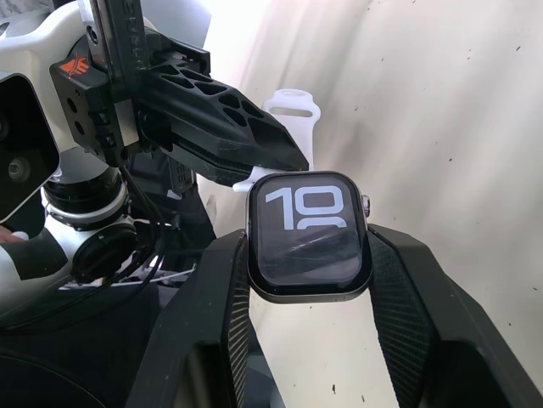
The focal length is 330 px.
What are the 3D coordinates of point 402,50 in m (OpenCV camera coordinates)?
(0.069, -0.079, 0.170)

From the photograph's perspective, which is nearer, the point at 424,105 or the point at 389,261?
the point at 389,261

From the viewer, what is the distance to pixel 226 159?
0.367 ft

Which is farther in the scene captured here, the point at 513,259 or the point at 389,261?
the point at 513,259

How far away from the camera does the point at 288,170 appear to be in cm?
11.1

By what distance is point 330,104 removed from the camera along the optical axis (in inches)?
8.66

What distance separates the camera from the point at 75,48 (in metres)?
0.123

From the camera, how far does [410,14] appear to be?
170 mm

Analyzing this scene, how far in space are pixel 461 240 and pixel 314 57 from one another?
0.605 feet

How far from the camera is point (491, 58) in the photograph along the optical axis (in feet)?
0.415

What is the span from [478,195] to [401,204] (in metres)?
0.035

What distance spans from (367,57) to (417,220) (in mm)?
108

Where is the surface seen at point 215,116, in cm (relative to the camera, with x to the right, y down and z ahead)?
(-1.7, -2.8, 10.7)

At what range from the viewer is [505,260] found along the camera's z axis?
0.108 metres

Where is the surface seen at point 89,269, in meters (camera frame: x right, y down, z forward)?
(-0.169, 0.062, 0.309)

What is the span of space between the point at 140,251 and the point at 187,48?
260mm

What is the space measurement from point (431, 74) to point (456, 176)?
53mm

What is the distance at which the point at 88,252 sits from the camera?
0.300m

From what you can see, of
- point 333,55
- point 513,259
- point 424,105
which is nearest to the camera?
point 513,259

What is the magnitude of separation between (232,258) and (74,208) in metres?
0.251

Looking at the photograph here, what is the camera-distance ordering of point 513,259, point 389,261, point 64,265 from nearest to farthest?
point 389,261
point 513,259
point 64,265

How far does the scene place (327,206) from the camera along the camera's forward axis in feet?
0.312

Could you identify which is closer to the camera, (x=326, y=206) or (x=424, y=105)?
(x=326, y=206)
